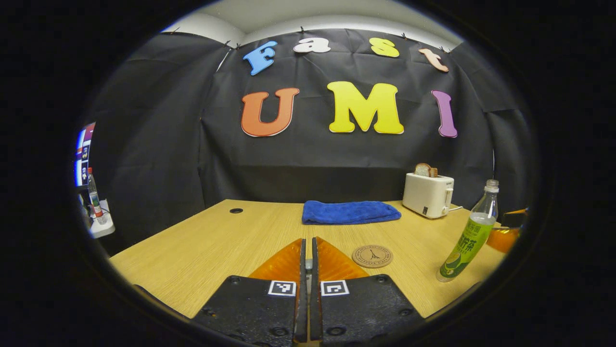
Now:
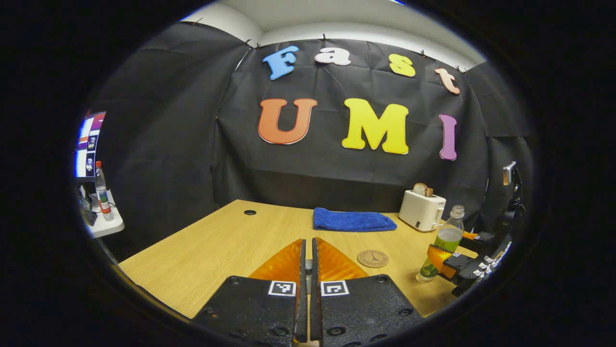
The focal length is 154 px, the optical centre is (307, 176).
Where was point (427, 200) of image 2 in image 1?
[433, 181]
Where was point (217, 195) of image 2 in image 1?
[206, 196]
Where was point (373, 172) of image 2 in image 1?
[368, 157]
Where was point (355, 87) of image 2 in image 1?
[338, 71]
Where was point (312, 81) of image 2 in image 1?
[292, 71]
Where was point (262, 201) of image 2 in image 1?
[251, 199]
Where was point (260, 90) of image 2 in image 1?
[242, 87]
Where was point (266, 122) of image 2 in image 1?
[249, 116]
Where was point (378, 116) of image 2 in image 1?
[365, 97]
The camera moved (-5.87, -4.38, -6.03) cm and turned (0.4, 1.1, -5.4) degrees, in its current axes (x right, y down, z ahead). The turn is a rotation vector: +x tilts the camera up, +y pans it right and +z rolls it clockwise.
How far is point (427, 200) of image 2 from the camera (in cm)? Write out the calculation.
In image 1: (433, 181)
Lens distortion: too large to triangulate
Depth by eye ~ 43.5 cm
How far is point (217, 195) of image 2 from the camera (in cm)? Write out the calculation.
In image 1: (206, 196)
Lens distortion: too large to triangulate
Depth by eye ~ 76.2 cm
